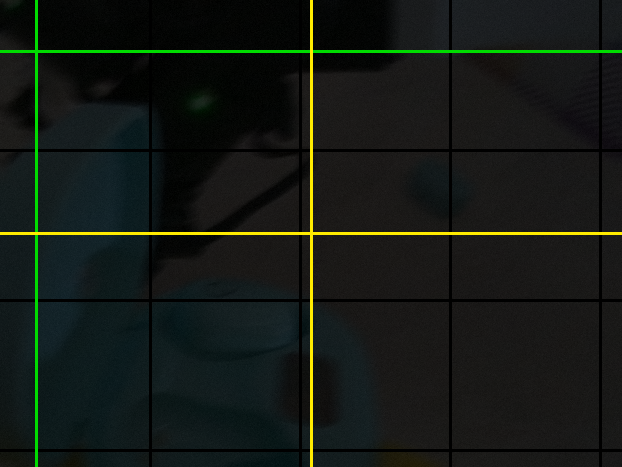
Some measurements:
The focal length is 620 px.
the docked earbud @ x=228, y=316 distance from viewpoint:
3.8in.
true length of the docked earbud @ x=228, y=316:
0.8in.
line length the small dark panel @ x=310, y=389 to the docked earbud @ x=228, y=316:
0.6in.
